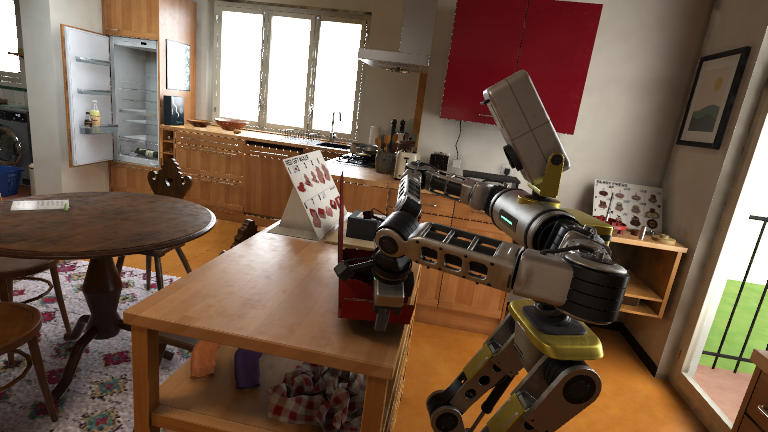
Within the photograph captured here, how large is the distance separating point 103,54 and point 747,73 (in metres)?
5.085

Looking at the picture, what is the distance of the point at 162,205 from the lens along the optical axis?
2.135 meters

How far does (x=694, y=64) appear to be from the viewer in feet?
8.561

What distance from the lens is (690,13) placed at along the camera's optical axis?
2.553m

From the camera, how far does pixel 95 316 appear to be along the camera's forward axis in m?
1.943

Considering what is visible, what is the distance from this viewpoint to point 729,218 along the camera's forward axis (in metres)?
2.179

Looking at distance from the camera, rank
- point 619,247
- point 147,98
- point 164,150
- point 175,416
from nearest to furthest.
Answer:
point 175,416 < point 619,247 < point 164,150 < point 147,98

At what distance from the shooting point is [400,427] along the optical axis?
6.148 feet

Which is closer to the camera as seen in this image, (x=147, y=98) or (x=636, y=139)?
(x=636, y=139)

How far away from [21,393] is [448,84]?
2589mm

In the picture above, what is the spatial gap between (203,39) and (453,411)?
4.764m

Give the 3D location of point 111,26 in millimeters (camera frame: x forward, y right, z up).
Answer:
(4181, -2694, 1873)

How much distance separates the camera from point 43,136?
3943 millimetres

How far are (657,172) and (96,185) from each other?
5.081m

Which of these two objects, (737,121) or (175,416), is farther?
(737,121)

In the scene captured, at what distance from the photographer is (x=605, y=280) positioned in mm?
539

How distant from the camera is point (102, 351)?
2.121 m

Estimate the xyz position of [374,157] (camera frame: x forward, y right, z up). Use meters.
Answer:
(3.117, -0.070, 0.431)

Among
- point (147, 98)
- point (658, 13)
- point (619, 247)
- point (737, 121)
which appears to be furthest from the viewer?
point (147, 98)

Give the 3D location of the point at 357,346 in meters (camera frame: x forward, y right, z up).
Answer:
(0.863, -0.054, -0.266)

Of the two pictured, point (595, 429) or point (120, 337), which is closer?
point (595, 429)

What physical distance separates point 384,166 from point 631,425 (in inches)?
78.83

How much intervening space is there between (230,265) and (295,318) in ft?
1.129
